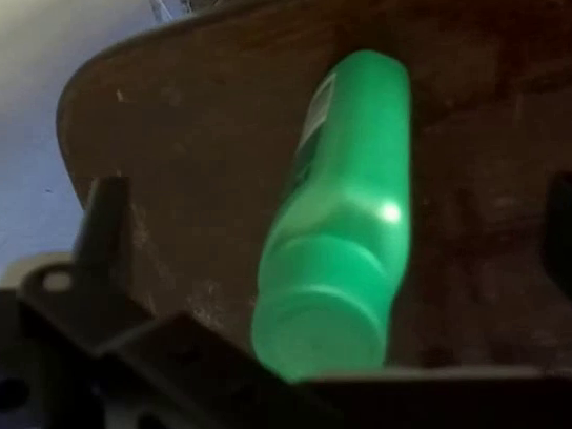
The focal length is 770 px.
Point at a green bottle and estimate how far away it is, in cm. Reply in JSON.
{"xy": [334, 251], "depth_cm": 12.9}
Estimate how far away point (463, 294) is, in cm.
22.2
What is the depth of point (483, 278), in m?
0.219
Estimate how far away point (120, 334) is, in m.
0.099
